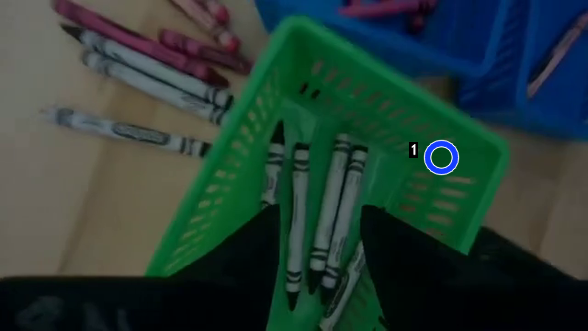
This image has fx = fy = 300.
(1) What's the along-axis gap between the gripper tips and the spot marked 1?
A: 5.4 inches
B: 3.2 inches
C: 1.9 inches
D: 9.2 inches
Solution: C: 1.9 inches
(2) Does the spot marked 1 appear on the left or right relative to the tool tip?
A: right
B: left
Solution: A: right
